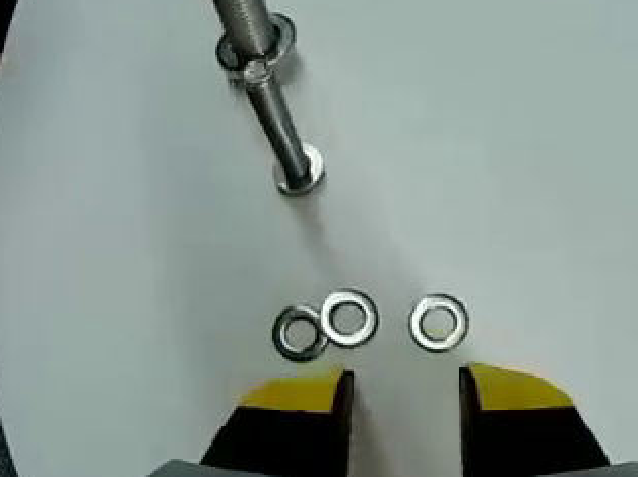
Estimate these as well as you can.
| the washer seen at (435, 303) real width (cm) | 2.0 |
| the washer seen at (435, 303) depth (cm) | 14.0 |
